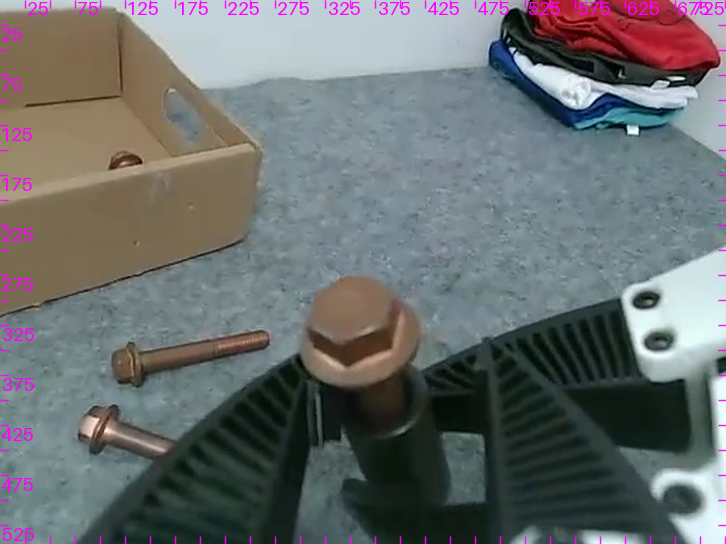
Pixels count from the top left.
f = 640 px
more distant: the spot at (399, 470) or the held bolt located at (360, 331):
The spot at (399, 470).
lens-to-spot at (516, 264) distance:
0.436 meters.
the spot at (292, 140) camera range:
0.490 meters.
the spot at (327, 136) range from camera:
0.506 meters.
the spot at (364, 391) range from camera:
0.115 meters.
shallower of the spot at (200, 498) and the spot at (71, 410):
The spot at (200, 498).
